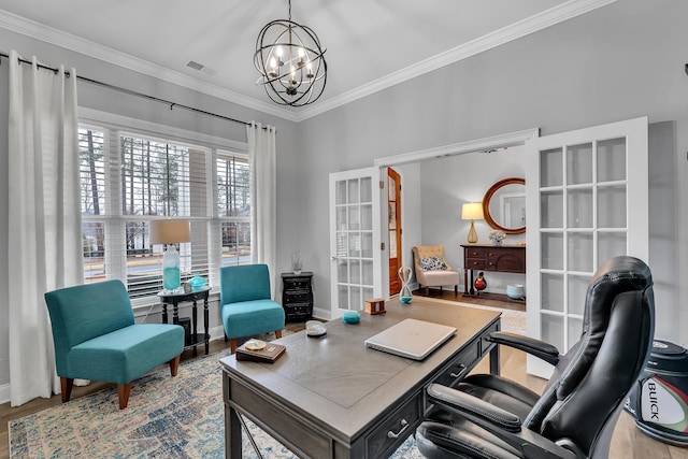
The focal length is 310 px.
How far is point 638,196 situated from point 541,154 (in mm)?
725

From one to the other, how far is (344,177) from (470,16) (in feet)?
6.81

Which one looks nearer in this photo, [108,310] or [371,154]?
[108,310]

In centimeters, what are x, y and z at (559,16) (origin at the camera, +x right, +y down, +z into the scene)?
(174, -172, 251)

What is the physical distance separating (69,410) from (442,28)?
13.8ft

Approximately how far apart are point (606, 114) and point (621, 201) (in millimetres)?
674

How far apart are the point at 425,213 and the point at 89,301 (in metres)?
5.84

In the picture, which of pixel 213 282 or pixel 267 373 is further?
pixel 213 282

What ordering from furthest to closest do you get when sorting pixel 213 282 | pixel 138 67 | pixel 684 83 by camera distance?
pixel 213 282
pixel 138 67
pixel 684 83

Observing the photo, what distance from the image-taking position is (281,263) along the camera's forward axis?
441 cm

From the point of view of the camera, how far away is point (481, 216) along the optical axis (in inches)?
235

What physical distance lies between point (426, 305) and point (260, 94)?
3.26m

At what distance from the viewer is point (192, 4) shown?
2.38m

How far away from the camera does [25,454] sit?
181 cm

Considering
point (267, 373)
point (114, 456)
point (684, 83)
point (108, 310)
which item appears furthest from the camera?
point (108, 310)

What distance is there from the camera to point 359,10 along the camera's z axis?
2.47m

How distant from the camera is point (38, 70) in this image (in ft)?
8.14

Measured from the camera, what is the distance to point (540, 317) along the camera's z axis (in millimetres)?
2619

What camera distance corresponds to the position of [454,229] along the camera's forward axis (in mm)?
6418

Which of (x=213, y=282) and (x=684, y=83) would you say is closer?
(x=684, y=83)

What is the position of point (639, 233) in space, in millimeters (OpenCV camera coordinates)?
(2044, 30, 2160)

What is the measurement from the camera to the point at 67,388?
2369 millimetres

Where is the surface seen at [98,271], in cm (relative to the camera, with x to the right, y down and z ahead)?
(-229, 39, 290)
